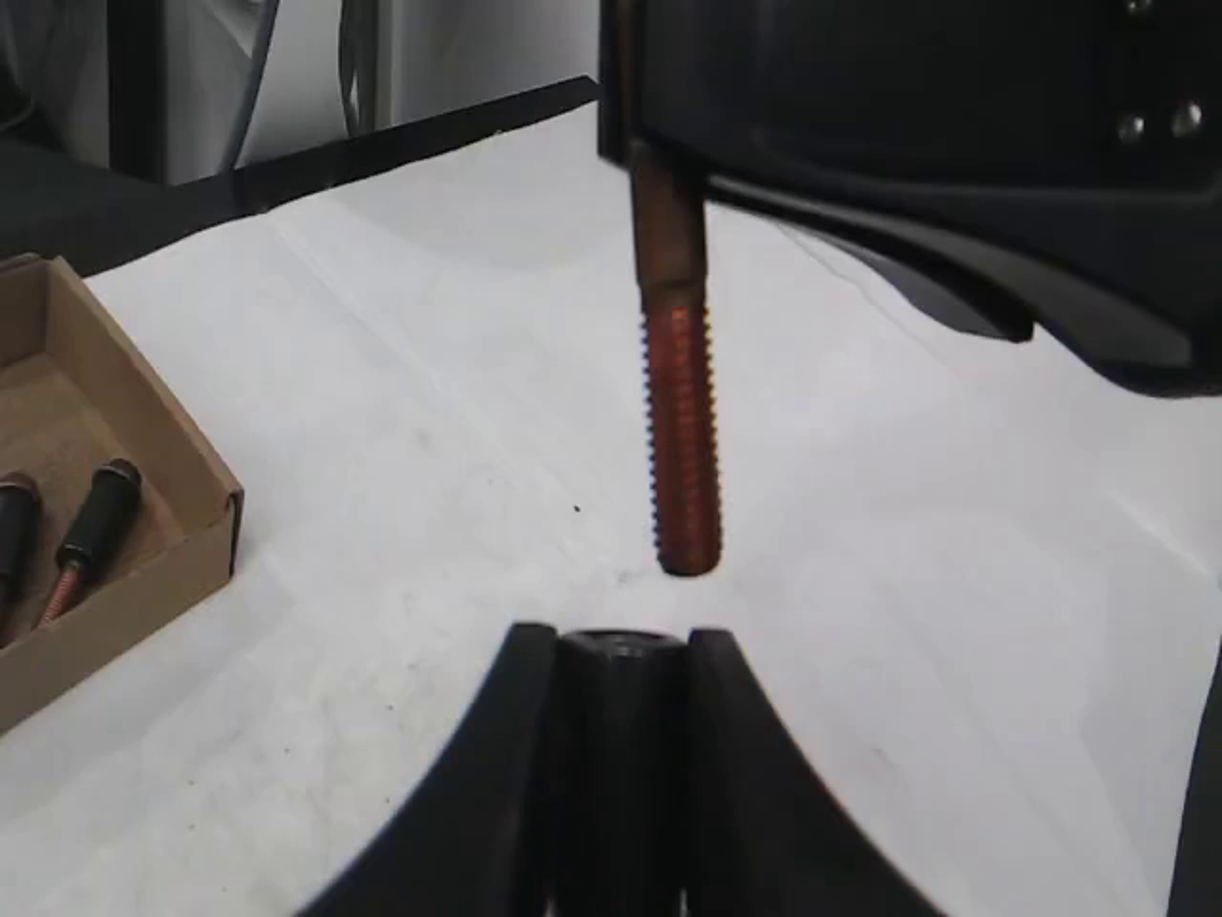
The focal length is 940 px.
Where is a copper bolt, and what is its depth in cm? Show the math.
Pixel: (669, 201)
Endpoints: (664, 157), (694, 576)
Size in the image = √((694 - 664)² + (576 - 157)²) = 420 px
Actual size ≈ 4.5 cm
Distance from the camera = focal length × actual size / size in the image = 940 × 4.5 / 420 = 10.1 cm
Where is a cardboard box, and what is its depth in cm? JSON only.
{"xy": [86, 402], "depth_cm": 38.4}
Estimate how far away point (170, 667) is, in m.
0.31
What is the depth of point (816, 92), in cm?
8.9
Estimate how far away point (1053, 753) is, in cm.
38.3
